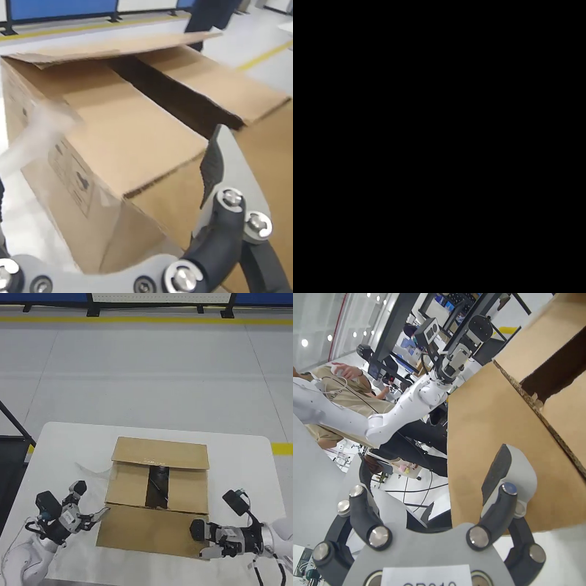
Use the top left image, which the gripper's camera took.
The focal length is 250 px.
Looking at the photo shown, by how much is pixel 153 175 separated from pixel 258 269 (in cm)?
10.0

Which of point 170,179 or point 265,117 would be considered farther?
point 265,117

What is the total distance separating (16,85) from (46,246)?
0.620ft

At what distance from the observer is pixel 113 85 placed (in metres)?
0.249

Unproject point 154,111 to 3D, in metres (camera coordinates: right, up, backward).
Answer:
(0.008, 0.032, -0.235)

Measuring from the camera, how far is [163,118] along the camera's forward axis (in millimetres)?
231

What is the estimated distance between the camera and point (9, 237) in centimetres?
27.5

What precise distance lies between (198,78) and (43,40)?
2.365 metres

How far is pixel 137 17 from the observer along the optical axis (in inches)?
139.71

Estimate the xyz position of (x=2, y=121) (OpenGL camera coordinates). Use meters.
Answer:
(-0.257, 0.042, -0.402)

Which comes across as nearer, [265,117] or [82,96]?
[82,96]

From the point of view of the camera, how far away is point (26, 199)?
31.5cm

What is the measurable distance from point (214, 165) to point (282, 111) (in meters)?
0.231

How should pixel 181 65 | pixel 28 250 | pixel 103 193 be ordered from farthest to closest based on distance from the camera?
pixel 181 65
pixel 28 250
pixel 103 193

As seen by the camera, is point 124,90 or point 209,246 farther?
point 124,90

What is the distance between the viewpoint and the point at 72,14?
8.800 ft

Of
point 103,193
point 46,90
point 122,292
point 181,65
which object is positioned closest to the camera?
point 122,292

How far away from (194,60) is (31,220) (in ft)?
1.015

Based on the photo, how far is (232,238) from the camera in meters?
0.083

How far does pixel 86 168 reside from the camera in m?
0.177

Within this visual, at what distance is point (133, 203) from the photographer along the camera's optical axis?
0.161m

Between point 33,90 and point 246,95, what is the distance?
0.243 metres

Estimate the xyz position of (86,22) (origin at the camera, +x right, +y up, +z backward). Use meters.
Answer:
(-0.736, 1.582, -2.902)
